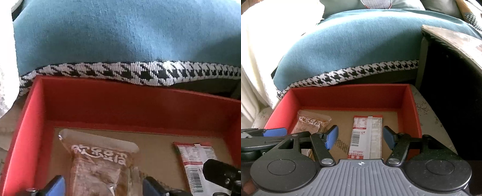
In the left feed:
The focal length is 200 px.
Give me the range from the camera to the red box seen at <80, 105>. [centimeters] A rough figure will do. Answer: 22 centimeters
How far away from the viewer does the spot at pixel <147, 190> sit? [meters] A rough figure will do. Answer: 0.12 meters
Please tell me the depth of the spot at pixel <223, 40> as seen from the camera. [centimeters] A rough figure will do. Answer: 24 centimeters
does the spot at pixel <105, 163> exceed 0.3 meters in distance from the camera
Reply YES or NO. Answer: NO
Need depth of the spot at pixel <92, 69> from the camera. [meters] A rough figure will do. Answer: 0.20 meters
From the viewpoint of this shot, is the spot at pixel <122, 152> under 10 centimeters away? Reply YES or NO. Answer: NO
